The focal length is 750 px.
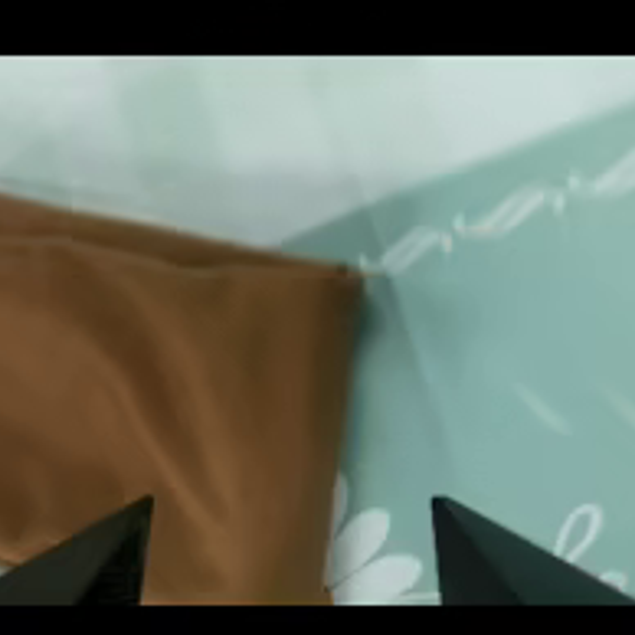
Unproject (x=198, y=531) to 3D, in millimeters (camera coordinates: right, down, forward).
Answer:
(-47, 85, 289)

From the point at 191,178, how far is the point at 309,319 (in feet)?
0.25

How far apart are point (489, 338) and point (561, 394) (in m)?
0.03

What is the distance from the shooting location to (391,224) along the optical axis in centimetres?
25.0

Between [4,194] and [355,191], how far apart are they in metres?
0.17

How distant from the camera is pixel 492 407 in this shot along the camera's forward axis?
0.24 m

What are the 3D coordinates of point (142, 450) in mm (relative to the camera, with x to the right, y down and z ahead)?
(-70, 53, 293)

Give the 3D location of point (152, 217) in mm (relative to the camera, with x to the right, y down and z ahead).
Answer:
(-66, -40, 299)

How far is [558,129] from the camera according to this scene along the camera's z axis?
8.80 inches

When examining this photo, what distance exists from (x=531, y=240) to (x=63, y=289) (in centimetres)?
18.1

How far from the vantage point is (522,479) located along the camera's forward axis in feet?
0.78

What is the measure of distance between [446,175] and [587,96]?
4.4cm

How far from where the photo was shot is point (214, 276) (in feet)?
0.89

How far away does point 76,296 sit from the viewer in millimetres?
298

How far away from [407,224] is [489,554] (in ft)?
0.40

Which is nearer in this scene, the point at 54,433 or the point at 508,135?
the point at 508,135

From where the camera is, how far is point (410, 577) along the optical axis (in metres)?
0.26

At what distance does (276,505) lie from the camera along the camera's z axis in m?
0.27

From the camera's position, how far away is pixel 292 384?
0.866ft

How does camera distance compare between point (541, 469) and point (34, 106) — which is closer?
point (541, 469)

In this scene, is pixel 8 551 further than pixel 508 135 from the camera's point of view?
Yes
